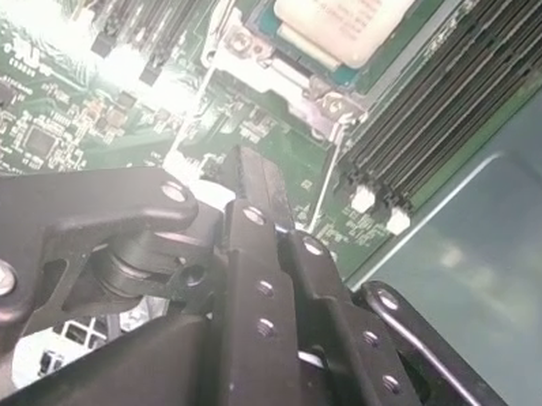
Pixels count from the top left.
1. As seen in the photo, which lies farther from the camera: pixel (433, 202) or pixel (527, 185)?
pixel (433, 202)
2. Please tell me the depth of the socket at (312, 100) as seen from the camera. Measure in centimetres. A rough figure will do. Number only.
23
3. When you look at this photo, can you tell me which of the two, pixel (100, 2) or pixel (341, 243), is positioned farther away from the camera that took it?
pixel (341, 243)
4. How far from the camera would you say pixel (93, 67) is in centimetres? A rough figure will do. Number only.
22
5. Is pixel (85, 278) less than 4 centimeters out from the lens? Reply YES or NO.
NO
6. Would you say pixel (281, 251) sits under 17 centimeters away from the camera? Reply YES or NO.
YES
